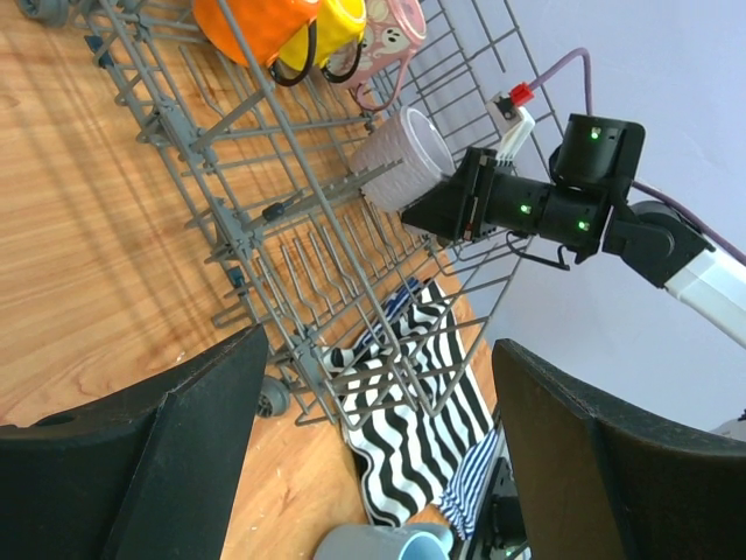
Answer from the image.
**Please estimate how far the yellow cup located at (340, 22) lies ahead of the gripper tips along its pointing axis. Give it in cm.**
40.4 centimeters

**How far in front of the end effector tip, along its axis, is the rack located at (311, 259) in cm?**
25.4 centimeters

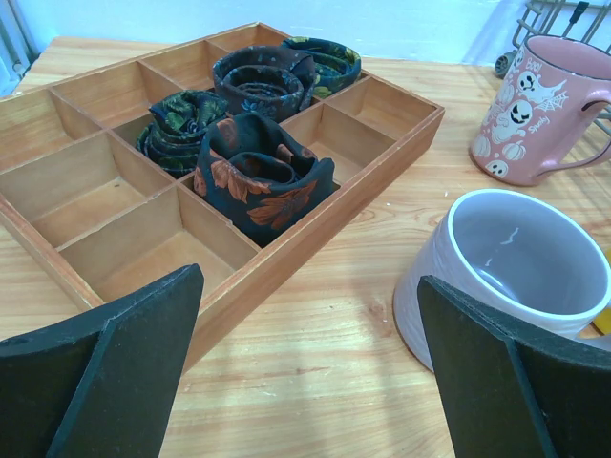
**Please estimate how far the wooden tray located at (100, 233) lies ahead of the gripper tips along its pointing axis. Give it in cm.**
5.9 centimeters

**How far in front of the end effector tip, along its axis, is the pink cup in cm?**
20.8 centimeters

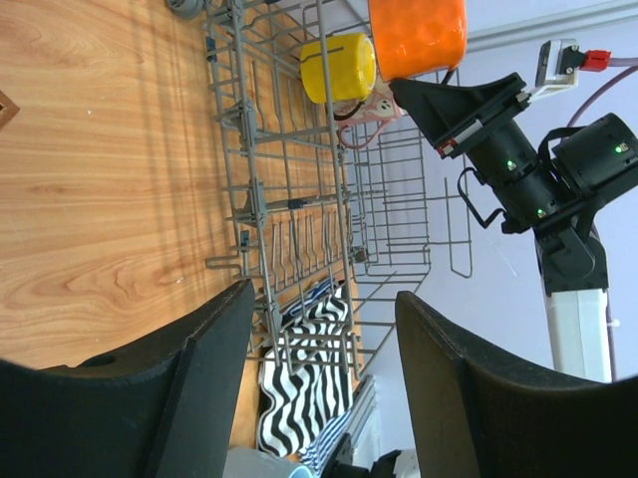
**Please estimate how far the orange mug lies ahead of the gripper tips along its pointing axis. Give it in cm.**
30.0 centimeters

